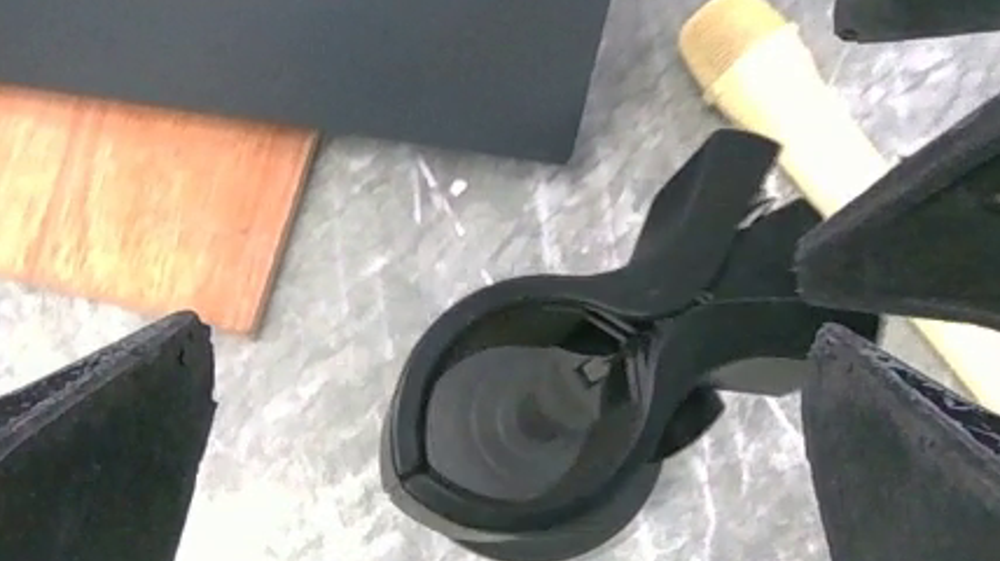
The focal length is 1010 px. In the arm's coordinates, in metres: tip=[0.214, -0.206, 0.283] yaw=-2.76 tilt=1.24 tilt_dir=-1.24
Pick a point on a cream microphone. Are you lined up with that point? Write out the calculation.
Cream microphone: pixel (746, 54)
Going straight down, the gripper lands at: (429, 493)
Offset right in the picture: about 0.119 m
Offset up in the picture: about 0.176 m
Picture right, in the arm's axes = (cos(yaw), sin(yaw)) = (cos(-2.76), sin(-2.76)) = (-0.928, -0.372)
Picture up, in the arm's axes = (-sin(yaw), cos(yaw)) = (0.372, -0.928)
Move = offset right * picture right + offset up * picture up = 0.119 * (-0.928, -0.372) + 0.176 * (0.372, -0.928) = (-0.045, -0.208) m
Goal = tip + move = (0.214, -0.206) + (-0.045, -0.208) = (0.169, -0.414) m
Distance to move = sqrt((-0.045)^2 + (-0.208)^2) = 0.213 m
Lined up (within 0.02 m)? 0.213 >= 0.02, so no
